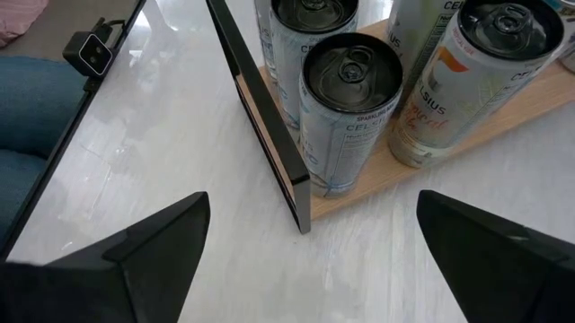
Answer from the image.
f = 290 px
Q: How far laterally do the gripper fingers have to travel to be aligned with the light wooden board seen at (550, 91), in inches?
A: right: 11.5
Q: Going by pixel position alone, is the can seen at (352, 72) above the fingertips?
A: Yes
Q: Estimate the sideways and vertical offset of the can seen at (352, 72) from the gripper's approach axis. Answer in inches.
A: right: 1.0 / up: 1.8
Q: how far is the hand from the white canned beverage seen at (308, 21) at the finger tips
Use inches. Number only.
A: 4.9
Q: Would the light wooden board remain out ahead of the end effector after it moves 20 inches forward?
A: No
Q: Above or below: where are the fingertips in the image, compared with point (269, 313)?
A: Above
